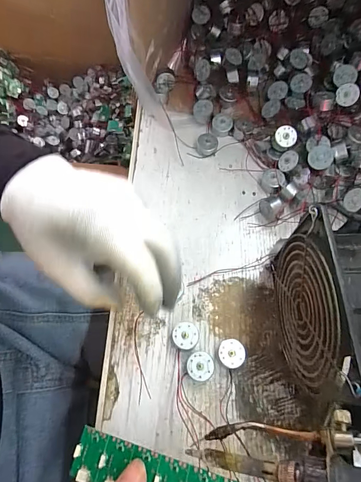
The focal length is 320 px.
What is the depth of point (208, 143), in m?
0.357
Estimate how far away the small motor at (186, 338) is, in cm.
28.3
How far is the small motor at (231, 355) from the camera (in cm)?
27.9
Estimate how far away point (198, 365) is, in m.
0.267
